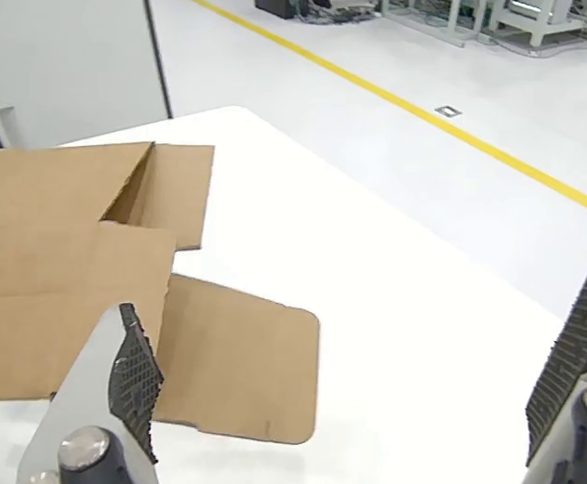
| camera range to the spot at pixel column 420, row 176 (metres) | 1.96 |
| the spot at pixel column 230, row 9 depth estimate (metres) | 3.90 |
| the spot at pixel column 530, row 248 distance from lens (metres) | 1.53 |
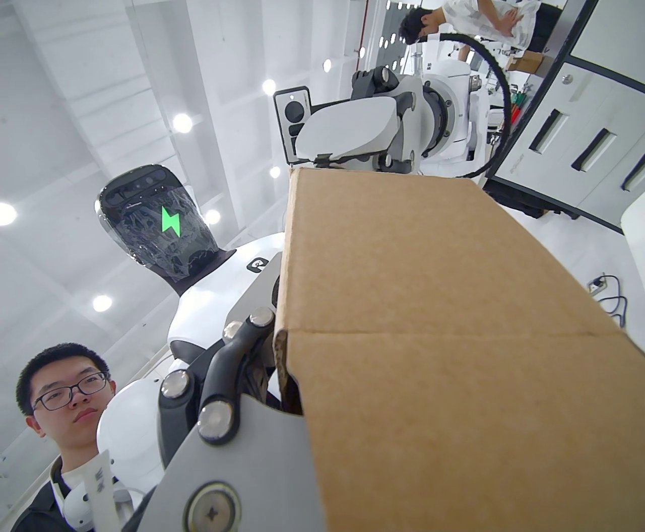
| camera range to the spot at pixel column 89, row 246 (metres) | 3.27 |
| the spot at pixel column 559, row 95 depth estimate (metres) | 0.56 |
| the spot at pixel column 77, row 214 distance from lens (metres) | 3.07 |
